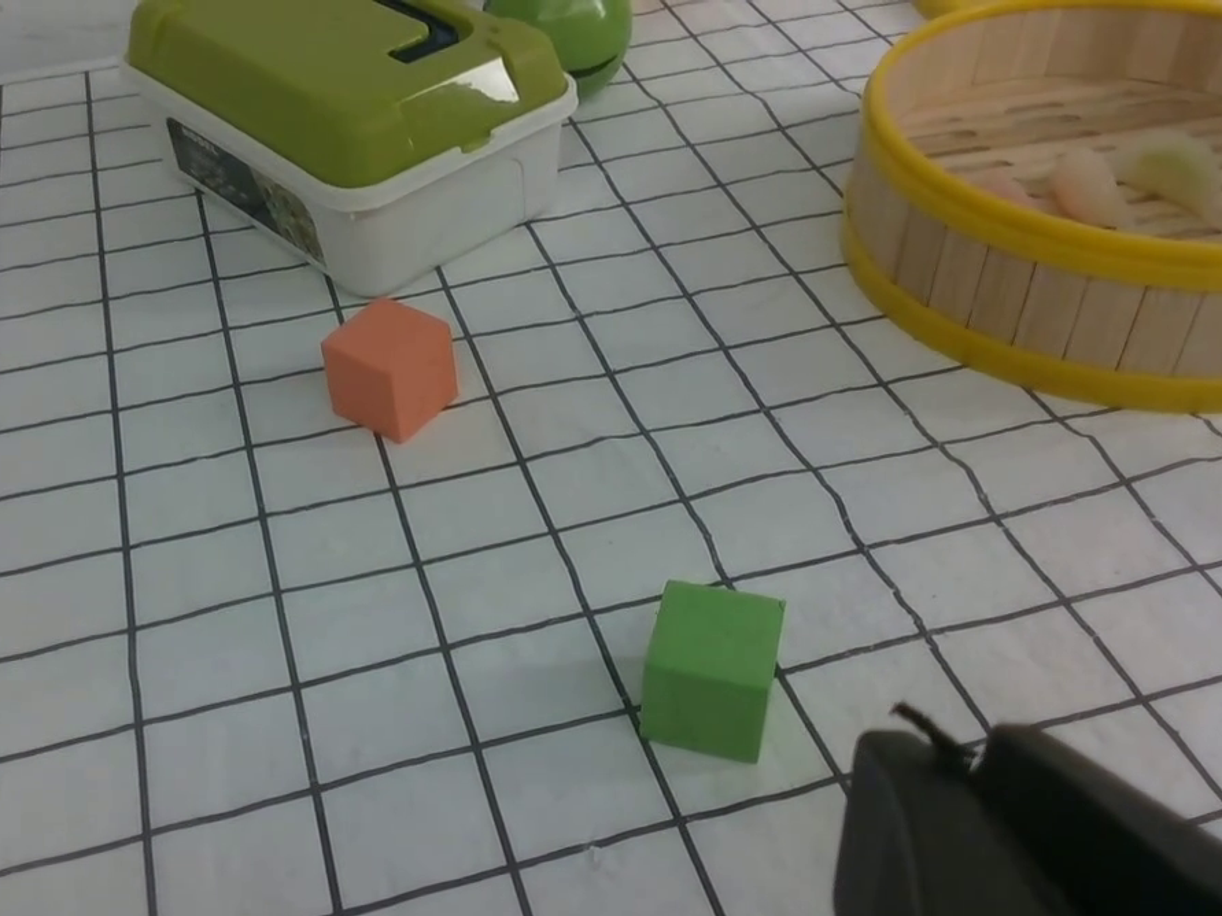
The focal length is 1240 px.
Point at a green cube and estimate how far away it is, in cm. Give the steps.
Pixel: (717, 625)
Edges: (694, 751), (724, 589)
Size in the image = sqrt((724 - 694)**2 + (751 - 589)**2) = 165 px
Actual size ~ 4.7 cm
Distance = focal length * actual size / size in the image = 1240 * 4.7 / 165 = 35.3 cm
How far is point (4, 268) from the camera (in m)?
0.58
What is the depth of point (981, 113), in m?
0.56
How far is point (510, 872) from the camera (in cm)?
33.5
